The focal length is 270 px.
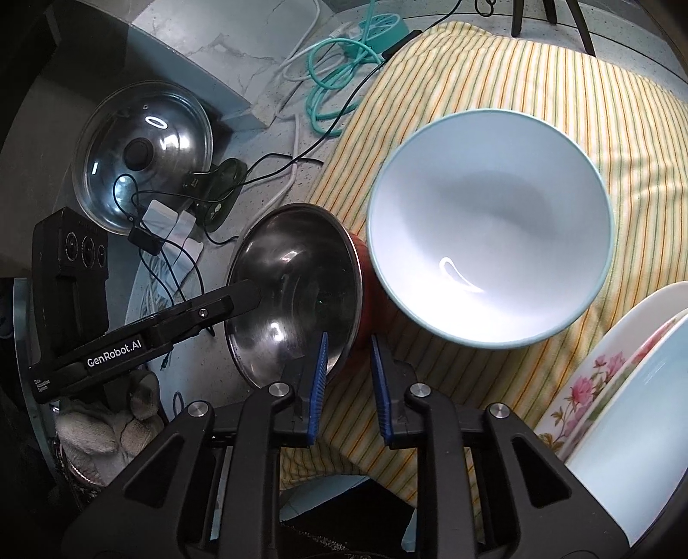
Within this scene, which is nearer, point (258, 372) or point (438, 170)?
point (438, 170)

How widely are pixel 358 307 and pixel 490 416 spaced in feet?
0.218

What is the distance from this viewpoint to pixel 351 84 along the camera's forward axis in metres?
0.305

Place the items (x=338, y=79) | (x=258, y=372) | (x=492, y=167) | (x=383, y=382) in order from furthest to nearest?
(x=338, y=79), (x=258, y=372), (x=492, y=167), (x=383, y=382)

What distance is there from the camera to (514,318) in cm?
8.9

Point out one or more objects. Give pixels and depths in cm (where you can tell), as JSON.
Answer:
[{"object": "flowered plate", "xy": [589, 379]}, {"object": "larger white bowl", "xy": [490, 224], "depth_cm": 12.9}, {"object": "steel bowl", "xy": [297, 283], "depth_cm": 17.1}, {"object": "white dish", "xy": [645, 430]}, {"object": "steel pot lid", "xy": [142, 155], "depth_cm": 32.9}]

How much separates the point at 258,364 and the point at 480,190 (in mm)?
163

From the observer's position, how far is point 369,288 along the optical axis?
116 millimetres

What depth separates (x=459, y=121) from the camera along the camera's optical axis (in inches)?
4.19

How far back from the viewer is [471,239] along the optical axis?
0.135m

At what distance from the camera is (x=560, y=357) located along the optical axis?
100 millimetres

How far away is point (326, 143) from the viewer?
11.40 inches

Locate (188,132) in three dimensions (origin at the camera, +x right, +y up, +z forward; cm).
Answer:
(-30.9, 27.4, 40.4)

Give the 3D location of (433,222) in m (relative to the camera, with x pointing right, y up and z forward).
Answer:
(0.045, 0.025, 0.129)

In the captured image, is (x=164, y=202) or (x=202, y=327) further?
(x=164, y=202)

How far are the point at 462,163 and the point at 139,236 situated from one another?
0.443 meters

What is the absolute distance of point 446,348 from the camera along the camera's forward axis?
138 millimetres

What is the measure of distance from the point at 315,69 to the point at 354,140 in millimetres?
300
